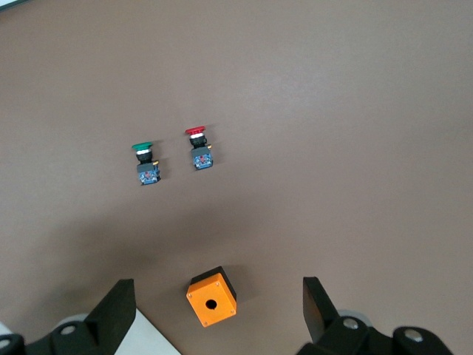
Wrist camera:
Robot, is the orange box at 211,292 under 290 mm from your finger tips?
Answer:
No.
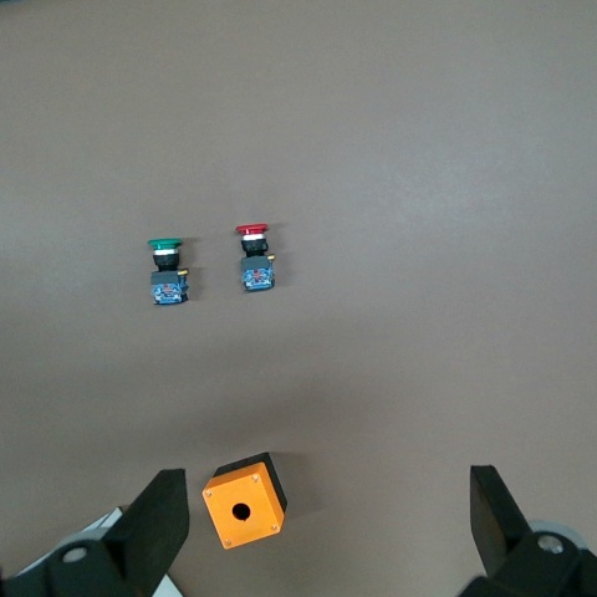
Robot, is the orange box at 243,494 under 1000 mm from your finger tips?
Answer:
Yes.
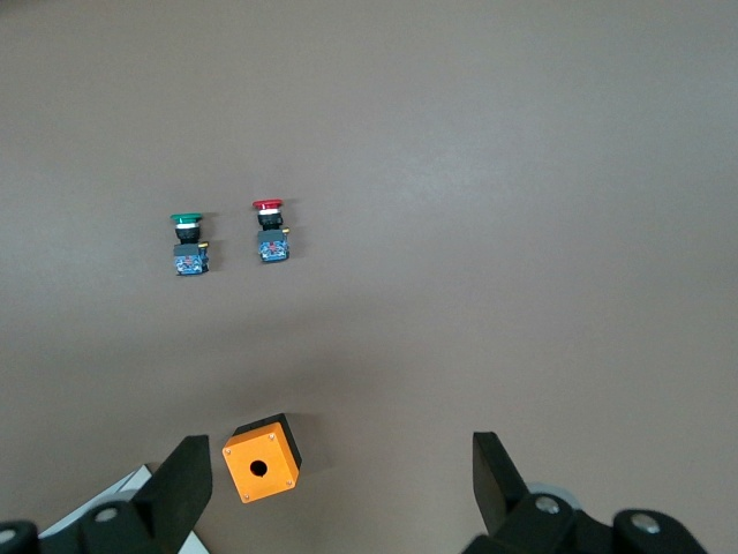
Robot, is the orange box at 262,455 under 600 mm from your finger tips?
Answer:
Yes.
